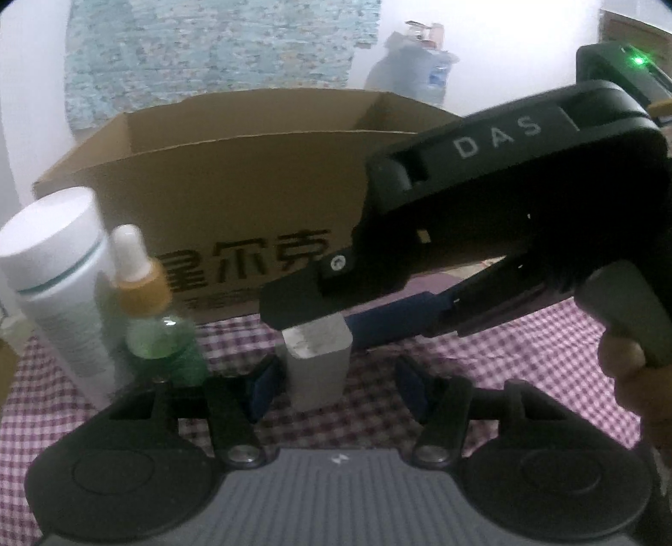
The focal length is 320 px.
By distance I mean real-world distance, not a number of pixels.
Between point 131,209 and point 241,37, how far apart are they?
1.35 m

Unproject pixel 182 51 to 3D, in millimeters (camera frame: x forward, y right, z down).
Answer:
(971, -630, -911)

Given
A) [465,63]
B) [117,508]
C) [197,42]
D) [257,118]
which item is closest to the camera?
[117,508]

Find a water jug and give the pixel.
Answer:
[417,75]

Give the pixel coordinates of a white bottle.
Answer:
(57, 285)

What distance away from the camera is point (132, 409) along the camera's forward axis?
0.07 metres

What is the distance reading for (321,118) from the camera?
34.7 cm

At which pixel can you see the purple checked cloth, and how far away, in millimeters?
(507,358), 213 millimeters

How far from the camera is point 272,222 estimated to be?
0.560ft

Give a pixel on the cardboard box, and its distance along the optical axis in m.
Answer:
(250, 178), 0.148 m

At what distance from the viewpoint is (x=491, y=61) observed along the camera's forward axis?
140.9cm

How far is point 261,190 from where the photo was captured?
0.15 m

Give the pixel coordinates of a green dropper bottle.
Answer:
(160, 332)

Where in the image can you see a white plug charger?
(316,366)

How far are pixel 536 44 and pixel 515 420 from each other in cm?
238.8

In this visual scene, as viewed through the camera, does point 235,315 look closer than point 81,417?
No

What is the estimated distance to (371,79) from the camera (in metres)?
1.34

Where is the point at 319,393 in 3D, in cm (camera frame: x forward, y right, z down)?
(15.5, -0.8, 6.1)

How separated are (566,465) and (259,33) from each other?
1.51 m

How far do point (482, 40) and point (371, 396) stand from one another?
1.96 m

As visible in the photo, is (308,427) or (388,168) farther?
(308,427)

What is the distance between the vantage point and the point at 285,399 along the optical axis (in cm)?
17.2

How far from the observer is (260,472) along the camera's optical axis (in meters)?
0.05
